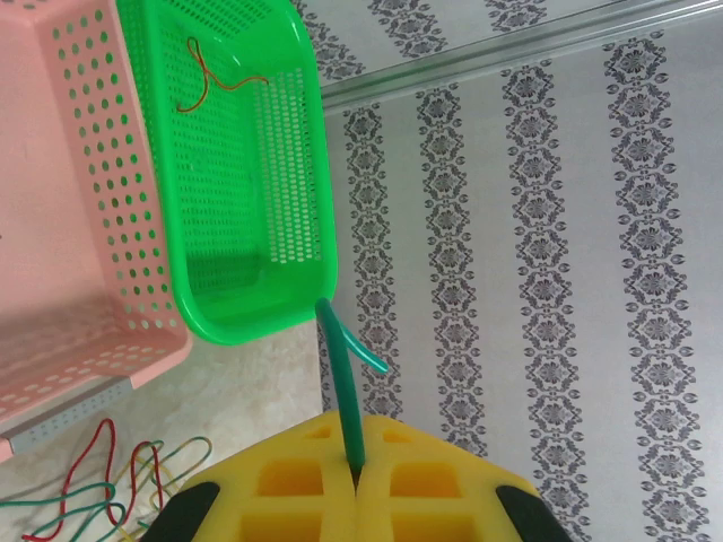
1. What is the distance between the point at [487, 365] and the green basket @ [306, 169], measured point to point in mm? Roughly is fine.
395 millimetres
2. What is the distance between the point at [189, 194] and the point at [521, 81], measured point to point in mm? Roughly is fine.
502 millimetres
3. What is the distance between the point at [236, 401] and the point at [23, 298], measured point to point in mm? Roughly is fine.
266 millimetres
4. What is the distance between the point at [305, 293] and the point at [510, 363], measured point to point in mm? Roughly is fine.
333 millimetres
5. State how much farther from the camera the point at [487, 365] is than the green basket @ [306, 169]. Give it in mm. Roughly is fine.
110 millimetres
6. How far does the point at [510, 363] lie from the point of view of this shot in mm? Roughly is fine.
664 millimetres
